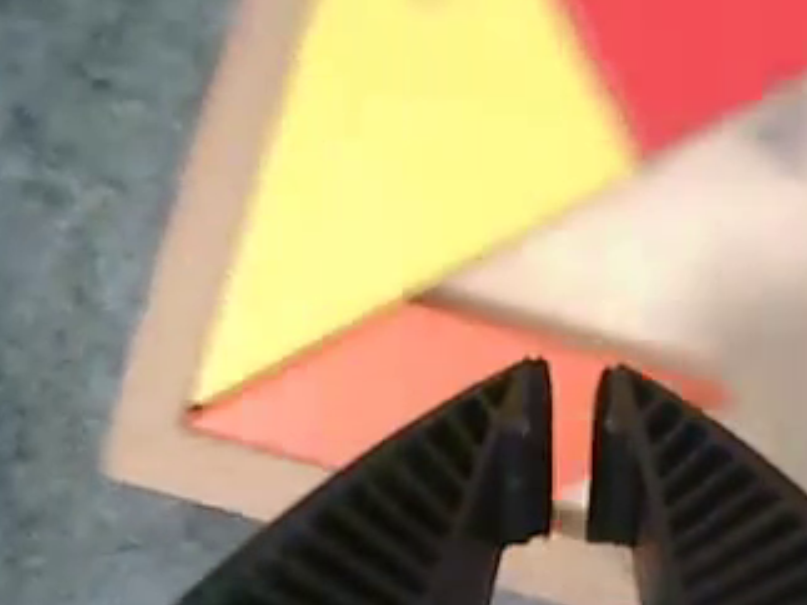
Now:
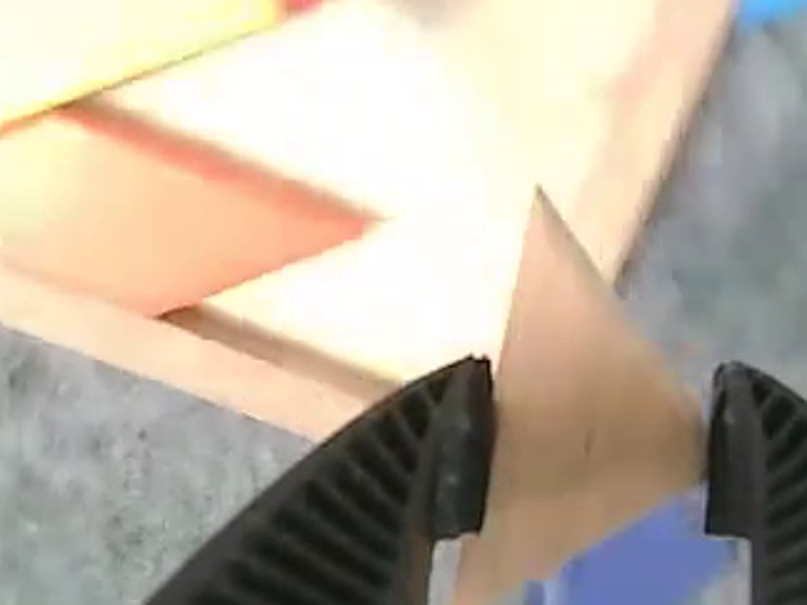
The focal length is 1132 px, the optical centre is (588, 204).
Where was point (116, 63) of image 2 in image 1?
[470, 238]
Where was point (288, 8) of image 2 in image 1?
[644, 157]
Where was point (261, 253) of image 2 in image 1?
hidden
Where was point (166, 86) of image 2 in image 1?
[521, 263]
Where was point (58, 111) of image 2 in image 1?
[415, 302]
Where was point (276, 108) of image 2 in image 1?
[635, 271]
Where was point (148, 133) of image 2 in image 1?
[508, 315]
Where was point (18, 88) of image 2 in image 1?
[375, 282]
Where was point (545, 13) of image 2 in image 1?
out of view
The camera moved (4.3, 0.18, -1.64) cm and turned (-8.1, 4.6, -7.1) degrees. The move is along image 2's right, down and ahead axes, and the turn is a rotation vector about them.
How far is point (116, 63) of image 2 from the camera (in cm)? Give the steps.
Same point in image 1: (470, 238)
Lens distortion: small
Corrected for the turn = (470, 238) rotated by (8.1, -4.6, 7.1) degrees = (383, 56)
Disparity in x = 383 - 116 = 267 px
Pixels from centre = 383 - 588 = -205 px
Depth = (focal length · move right - pixels from centre · move ahead) / disparity = (1132 · 4.3 - (-205) · (-1.64)) / 267 = (4867.6 - 336.2) / 267 = 4531.4 / 267 = 17.0 cm
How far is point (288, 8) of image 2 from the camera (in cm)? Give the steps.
Same point in image 1: (644, 157)
Lens distortion: small
Corrected for the turn = (644, 157) rotated by (8.1, -4.6, 7.1) degrees = (569, -3)
Disparity in x = 569 - 288 = 281 px
Pixels from centre = 569 - 588 = -19 px
Depth = (focal length · move right - pixels from centre · move ahead) / disparity = (1132 · 4.3 - (-19) · (-1.64)) / 281 = (4867.6 - 31.16) / 281 = 4836.44 / 281 = 17.2 cm
